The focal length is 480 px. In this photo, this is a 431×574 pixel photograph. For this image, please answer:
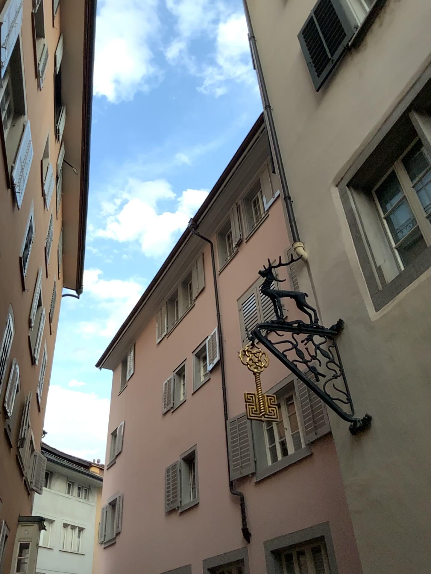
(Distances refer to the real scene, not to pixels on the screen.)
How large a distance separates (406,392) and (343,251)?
1.49 m

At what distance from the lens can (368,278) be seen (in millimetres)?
4105

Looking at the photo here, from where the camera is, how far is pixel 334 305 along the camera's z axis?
4.54 meters

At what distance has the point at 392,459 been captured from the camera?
11.4 feet

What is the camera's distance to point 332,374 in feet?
14.2

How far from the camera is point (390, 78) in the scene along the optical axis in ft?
13.8

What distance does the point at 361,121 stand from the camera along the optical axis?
15.0 feet

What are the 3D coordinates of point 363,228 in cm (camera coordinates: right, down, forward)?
(133, -51, 434)

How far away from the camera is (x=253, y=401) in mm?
3736

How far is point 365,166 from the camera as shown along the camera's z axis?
14.6ft

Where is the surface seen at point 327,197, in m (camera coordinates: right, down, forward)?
(1.13, -0.90, 4.91)

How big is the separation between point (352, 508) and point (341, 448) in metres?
0.48

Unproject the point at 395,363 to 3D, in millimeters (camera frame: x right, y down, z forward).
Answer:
(1334, 580, 3594)

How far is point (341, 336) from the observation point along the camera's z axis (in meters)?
4.30
